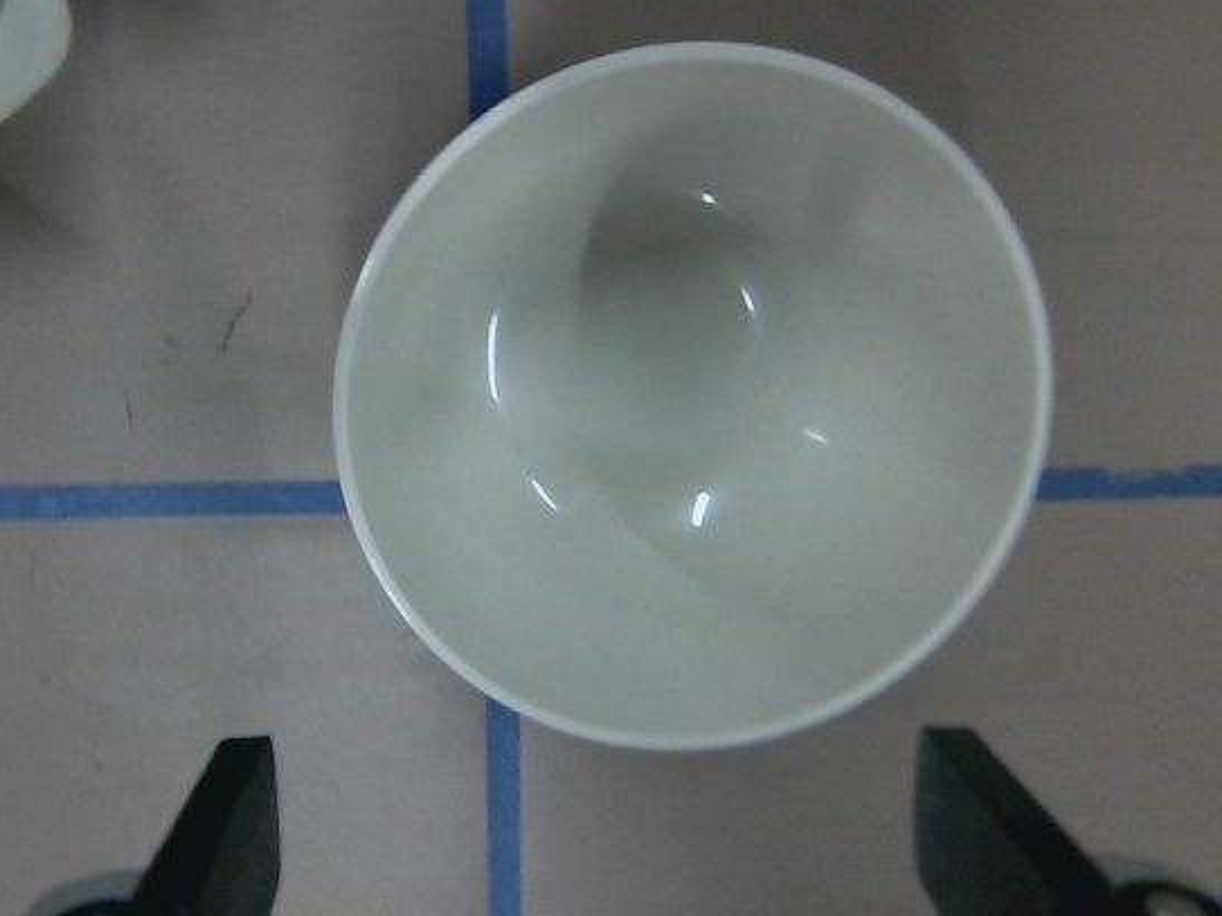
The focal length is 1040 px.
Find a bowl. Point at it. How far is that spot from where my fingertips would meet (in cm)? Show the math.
Where the fingertips would meet: at (588, 754), depth ~ 16.0 cm
Bowl: at (694, 385), depth ~ 28.6 cm
Forward = object depth - fingertip depth = 28.6 - 16.0 = 12.6 cm
Right of the fingertips ~ 3.9 cm
Down from the fingertips ~ -5.6 cm
Distance = sqrt(forward**2 + right**2 + down**2) = sqrt(12.6**2 + 3.9**2 + (-5.6)**2) = 14.3 cm
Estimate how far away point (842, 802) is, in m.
0.32
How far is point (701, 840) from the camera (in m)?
0.32
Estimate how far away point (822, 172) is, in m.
0.24
